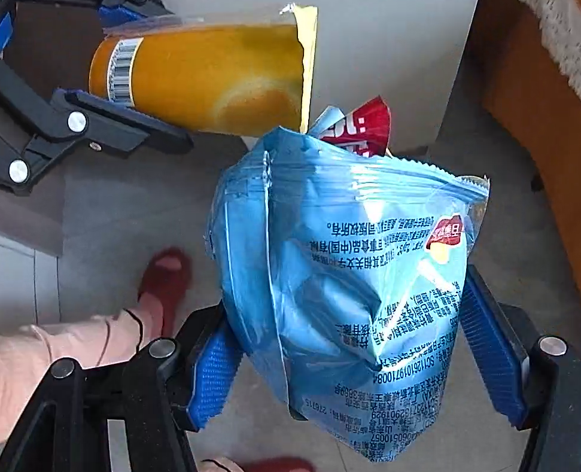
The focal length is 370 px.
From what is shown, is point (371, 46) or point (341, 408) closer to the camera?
point (341, 408)

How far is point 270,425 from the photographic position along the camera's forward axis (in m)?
0.67

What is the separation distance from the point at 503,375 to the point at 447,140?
76.6 cm

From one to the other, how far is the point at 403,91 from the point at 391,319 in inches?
18.61

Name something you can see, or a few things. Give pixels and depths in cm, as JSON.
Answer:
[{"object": "blue snack bag", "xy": [353, 271], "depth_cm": 7.7}]

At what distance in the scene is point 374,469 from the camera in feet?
1.99

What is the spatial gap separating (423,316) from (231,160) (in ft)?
2.58

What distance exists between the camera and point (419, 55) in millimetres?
398

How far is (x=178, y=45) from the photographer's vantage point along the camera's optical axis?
0.12m

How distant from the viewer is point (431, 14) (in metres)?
0.33

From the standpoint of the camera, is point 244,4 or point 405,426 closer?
point 405,426

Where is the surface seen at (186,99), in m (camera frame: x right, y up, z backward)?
(-0.039, 0.047, -0.122)

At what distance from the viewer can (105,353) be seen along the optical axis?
54.6 cm

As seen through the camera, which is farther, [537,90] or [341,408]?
[537,90]

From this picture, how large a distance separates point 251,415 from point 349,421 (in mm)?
679

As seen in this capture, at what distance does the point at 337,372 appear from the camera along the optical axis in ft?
0.28

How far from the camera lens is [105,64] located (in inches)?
4.85

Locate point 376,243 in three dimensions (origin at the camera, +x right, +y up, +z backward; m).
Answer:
(0.018, -0.002, -0.078)
